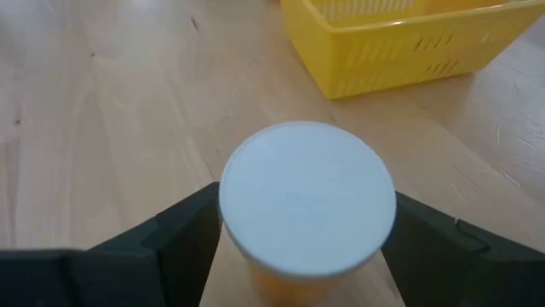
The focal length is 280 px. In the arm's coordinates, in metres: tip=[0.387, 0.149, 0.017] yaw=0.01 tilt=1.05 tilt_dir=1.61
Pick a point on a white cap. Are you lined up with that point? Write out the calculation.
White cap: at (307, 193)
Spot straight below the gripper: (298, 200)
Error right in the image ≈ 0.000 m
Error up in the image ≈ -0.017 m (measured in the arm's xy plane; from this camera angle, the point appears above the landing spot)
Image right, in the arm's axes = (cos(yaw), sin(yaw)) = (cos(0.01), sin(0.01)) = (1.000, 0.010)
Image up, in the arm's axes = (-sin(yaw), cos(yaw)) = (-0.010, 1.000)
Move = error right × image right + error up × image up = 0.000 × (1.000, 0.010) + (-0.017) × (-0.010, 1.000) = (0.000, -0.017) m
New position = tip + move = (0.387, 0.149) + (0.000, -0.017) = (0.387, 0.132) m
Length of the move = √(0.000² + (-0.017)²) = 0.017 m
Lined up (within 0.02 m)? 0.017 < 0.02, so yes
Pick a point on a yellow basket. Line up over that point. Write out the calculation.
Yellow basket: at (375, 45)
Spot straight below the gripper: (298, 200)
Error right in the image ≈ 0.046 m
Error up in the image ≈ 0.086 m
Image right, in the arm's axes = (cos(yaw), sin(yaw)) = (cos(0.01), sin(0.01)) = (1.000, 0.010)
Image up, in the arm's axes = (-sin(yaw), cos(yaw)) = (-0.010, 1.000)
Move = error right × image right + error up × image up = 0.046 × (1.000, 0.010) + 0.086 × (-0.010, 1.000) = (0.045, 0.086) m
New position = tip + move = (0.387, 0.149) + (0.045, 0.086) = (0.432, 0.235) m
Length of the move = √(0.045² + 0.086²) = 0.097 m
Lined up before the move (within 0.02 m)? 0.097 ≥ 0.02, so no
